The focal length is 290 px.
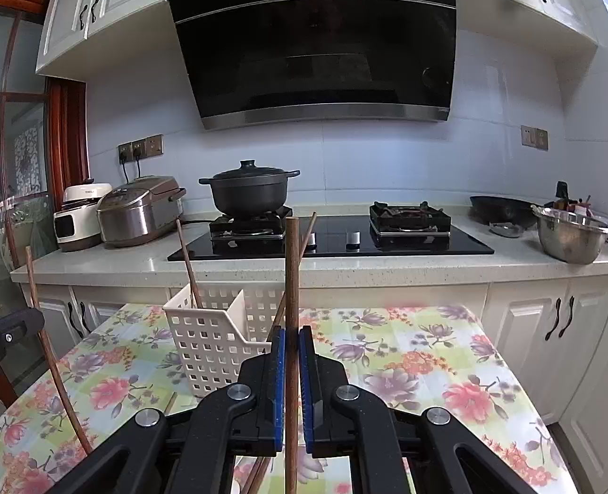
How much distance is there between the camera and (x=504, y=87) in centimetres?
90.1

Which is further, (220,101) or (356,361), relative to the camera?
(220,101)

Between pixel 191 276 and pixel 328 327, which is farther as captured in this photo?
pixel 328 327

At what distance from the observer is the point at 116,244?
32.70 inches

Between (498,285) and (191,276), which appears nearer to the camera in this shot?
(191,276)

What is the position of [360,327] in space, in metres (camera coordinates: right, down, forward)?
(0.106, 0.148, 0.522)

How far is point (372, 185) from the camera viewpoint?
109.0 centimetres

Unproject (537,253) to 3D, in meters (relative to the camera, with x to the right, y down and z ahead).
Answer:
(0.603, 0.006, 0.571)

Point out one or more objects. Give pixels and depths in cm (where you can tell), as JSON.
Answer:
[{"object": "slanted stick", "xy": [303, 245]}, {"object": "white slotted basket", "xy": [211, 344], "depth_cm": 31.6}, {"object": "steel bowl", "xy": [570, 236]}]

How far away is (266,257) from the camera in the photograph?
0.65m

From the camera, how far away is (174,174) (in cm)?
113.9

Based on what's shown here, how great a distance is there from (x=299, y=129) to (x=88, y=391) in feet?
3.43

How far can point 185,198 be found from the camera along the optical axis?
3.826 ft

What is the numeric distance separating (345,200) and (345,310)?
24.27 inches

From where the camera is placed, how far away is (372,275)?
0.55m

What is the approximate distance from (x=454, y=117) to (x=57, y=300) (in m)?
1.61

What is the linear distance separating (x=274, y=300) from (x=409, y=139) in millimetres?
927

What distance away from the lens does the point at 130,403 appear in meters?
0.32
